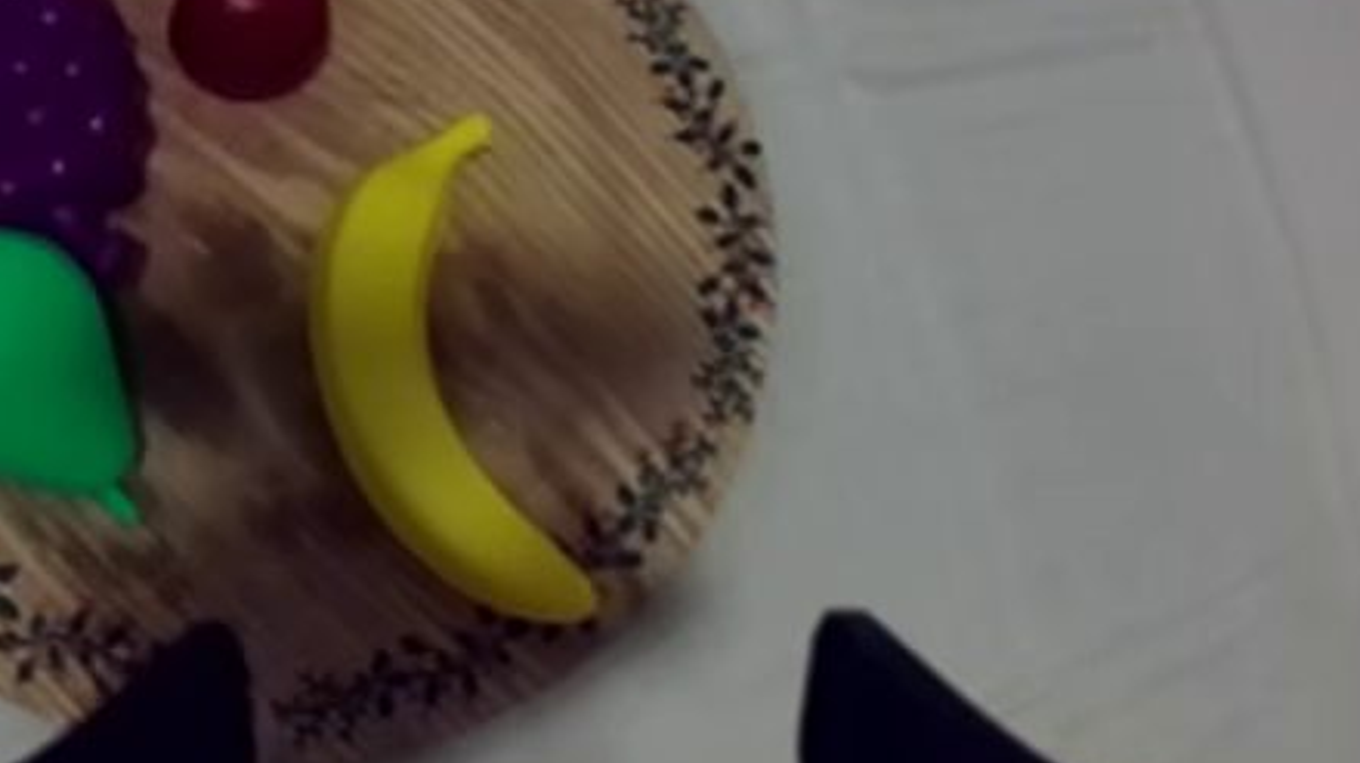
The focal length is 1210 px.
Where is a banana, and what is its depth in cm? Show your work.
Location: (428, 489)
Opposite edges: (383, 163), (481, 601)
Size in pixels = √((481 − 383)² + (601 − 163)²) = 449 px
Real size ≈ 12.3 cm
Depth = focal length × real size ÷ size in pixels = 1210 × 12.3 ÷ 449 = 33.1 cm
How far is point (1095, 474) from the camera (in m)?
0.401
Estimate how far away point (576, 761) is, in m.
0.349
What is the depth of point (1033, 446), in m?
0.396
